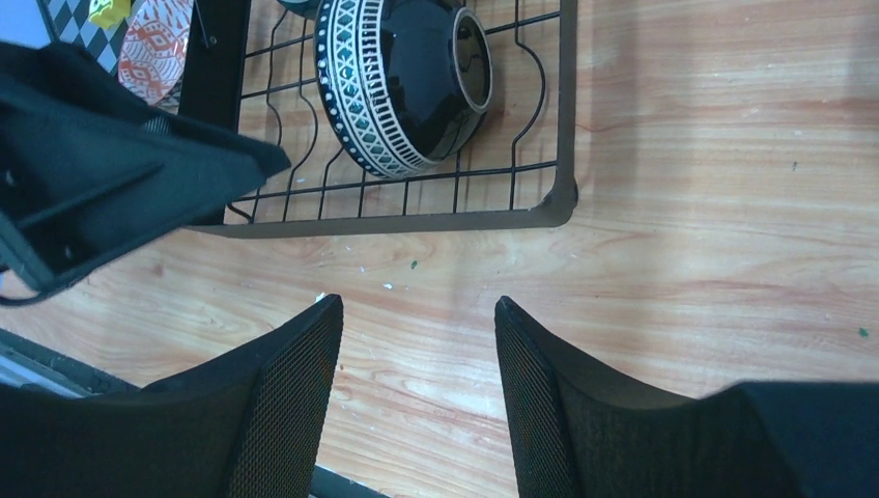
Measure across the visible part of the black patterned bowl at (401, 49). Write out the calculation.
Actual size ≈ 9.3 cm
Edge pixels: (320, 89), (491, 89)
Size in the image = 491 − 320 = 171 px
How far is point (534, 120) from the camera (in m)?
0.274
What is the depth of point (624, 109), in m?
0.258
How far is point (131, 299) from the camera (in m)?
0.461
